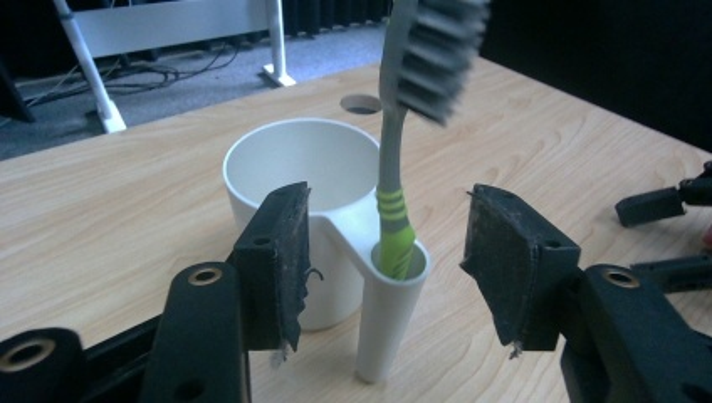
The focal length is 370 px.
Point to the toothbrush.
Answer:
(392, 151)

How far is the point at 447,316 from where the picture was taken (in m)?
0.224

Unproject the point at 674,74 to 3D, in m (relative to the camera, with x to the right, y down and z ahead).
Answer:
(0.877, -0.351, 0.998)

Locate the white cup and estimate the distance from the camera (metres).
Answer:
(299,168), 0.212 metres

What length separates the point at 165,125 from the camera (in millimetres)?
362

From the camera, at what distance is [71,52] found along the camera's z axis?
1.680 metres

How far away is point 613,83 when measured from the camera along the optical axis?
1.121 m

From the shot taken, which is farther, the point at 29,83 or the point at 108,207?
the point at 29,83

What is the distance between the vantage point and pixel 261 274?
73 millimetres

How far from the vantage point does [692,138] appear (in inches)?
39.77

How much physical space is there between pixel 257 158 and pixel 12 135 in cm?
171.6

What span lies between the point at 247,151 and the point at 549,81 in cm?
138.4

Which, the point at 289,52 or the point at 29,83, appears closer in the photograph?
the point at 29,83

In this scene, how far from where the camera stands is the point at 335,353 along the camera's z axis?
20.2 centimetres

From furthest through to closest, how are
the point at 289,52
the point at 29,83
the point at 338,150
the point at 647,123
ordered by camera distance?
the point at 289,52 > the point at 29,83 > the point at 647,123 > the point at 338,150

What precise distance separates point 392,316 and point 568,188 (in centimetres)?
26.7

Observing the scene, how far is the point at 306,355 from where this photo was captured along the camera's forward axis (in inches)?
7.89

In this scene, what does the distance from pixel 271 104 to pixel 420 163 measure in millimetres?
184

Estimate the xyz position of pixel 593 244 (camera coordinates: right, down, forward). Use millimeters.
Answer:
(182, 32, 278)
